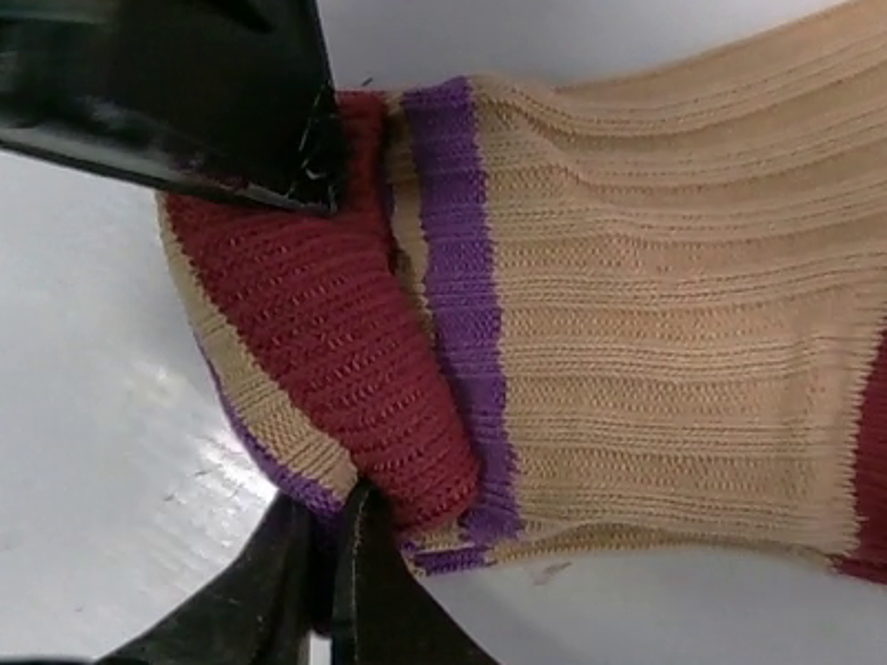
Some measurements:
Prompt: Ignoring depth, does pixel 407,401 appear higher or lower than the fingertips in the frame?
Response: Pixel 407,401 is higher in the frame.

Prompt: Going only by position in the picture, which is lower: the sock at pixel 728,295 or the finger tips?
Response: In the picture, the finger tips appear lower than the sock at pixel 728,295.

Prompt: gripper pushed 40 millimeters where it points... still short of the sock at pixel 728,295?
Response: No

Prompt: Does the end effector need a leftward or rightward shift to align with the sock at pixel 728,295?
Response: The sock at pixel 728,295? right.

